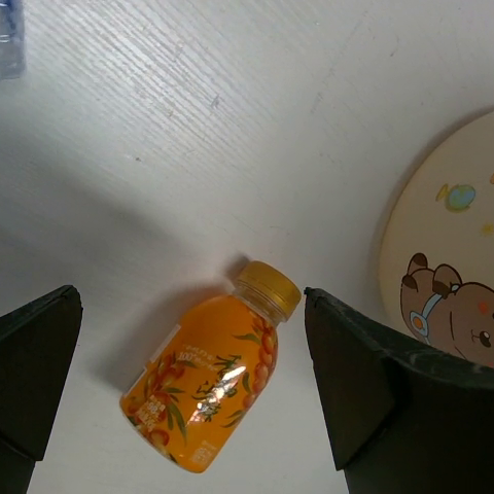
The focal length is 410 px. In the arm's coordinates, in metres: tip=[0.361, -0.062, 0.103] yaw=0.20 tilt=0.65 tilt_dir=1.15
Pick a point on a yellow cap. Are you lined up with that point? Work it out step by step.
Yellow cap: at (270, 289)
Where the gripper would land if lowered straight down: (132, 228)
Gap right in the image ≈ 0.070 m
Gap up in the image ≈ -0.037 m
Image right, in the arm's axes = (cos(yaw), sin(yaw)) = (cos(0.20), sin(0.20)) = (0.980, 0.199)
Image up, in the arm's axes = (-sin(yaw), cos(yaw)) = (-0.199, 0.980)
Move = gap right × image right + gap up × image up = 0.070 × (0.980, 0.199) + (-0.037) × (-0.199, 0.980) = (0.076, -0.022) m
Goal = tip + move = (0.361, -0.062) + (0.076, -0.022) = (0.437, -0.084) m
Length of the move = √(0.076² + (-0.022)²) = 0.079 m
Lined up (within 0.02 m)? 0.079 ≥ 0.02, so no
